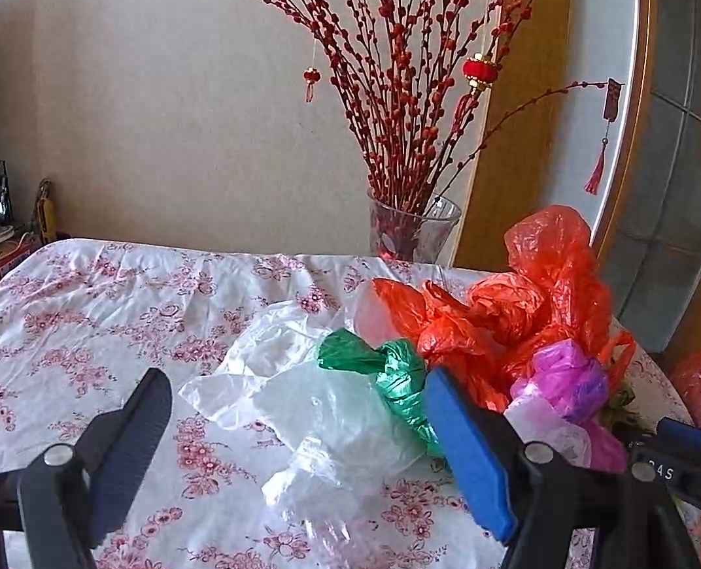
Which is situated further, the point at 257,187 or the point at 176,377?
the point at 257,187

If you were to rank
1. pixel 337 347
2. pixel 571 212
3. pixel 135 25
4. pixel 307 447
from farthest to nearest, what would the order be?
pixel 135 25, pixel 571 212, pixel 337 347, pixel 307 447

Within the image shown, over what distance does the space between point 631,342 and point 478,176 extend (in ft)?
1.874

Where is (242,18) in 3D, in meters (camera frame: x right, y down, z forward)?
(-0.192, -0.511, 0.628)

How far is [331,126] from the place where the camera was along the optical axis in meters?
0.745

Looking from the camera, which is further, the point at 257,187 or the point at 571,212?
the point at 257,187

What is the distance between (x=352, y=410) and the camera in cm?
21.2

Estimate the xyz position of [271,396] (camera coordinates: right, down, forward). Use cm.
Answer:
(-4.3, 6.3, 21.6)

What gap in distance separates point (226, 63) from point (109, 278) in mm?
548

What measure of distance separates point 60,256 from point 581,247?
1.687 ft

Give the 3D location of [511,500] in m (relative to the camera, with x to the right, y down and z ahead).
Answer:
(0.033, 0.042, 0.067)

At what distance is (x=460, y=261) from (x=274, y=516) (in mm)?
773

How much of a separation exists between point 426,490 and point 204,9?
2.732ft

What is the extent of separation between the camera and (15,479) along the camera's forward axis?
54mm

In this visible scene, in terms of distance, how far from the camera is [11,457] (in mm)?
156

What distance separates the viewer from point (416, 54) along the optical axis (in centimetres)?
66.0

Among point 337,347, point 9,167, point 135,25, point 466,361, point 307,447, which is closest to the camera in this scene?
point 307,447

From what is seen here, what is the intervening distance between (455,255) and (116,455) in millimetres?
856

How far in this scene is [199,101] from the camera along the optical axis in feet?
2.328

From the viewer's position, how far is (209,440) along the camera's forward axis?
0.213m

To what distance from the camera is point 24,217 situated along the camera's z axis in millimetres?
811

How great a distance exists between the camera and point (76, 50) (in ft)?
2.034

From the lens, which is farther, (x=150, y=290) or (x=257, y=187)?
(x=257, y=187)
